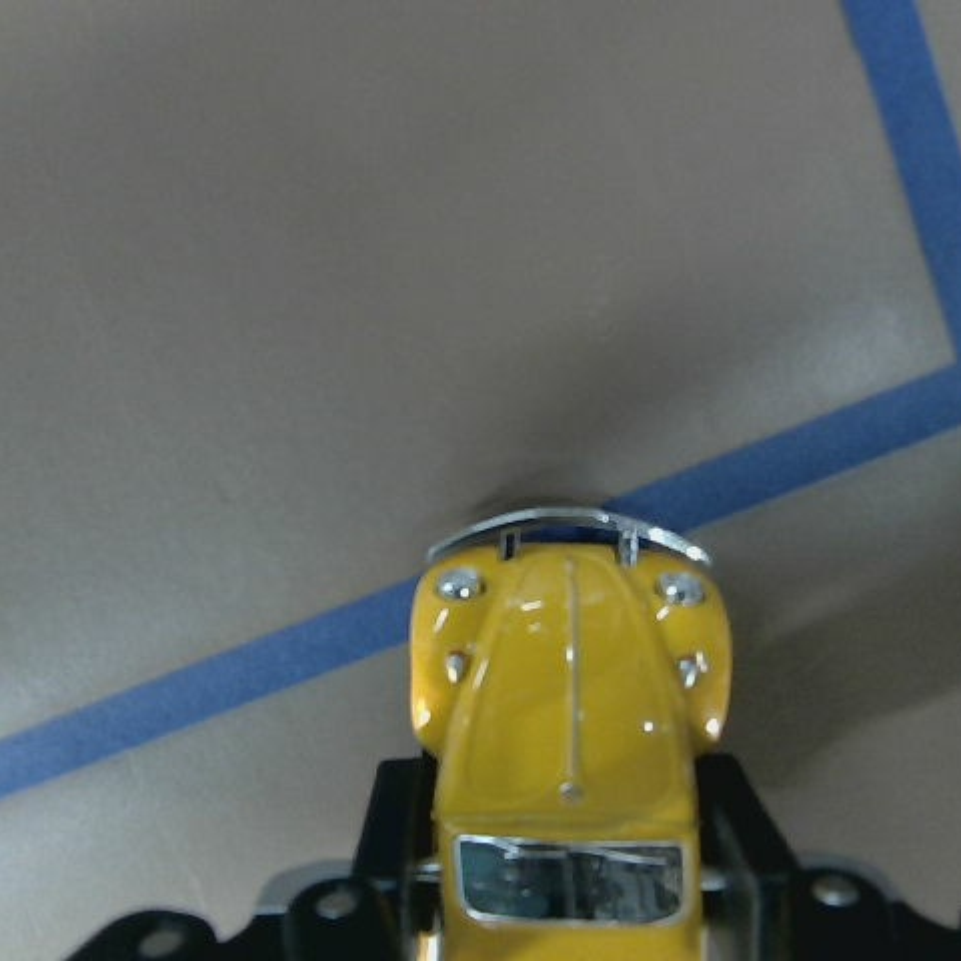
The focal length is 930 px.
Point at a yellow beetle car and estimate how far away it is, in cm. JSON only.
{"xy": [571, 631], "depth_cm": 13.9}
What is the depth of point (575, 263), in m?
0.15
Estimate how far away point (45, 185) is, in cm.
15.4
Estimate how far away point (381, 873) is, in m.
0.12
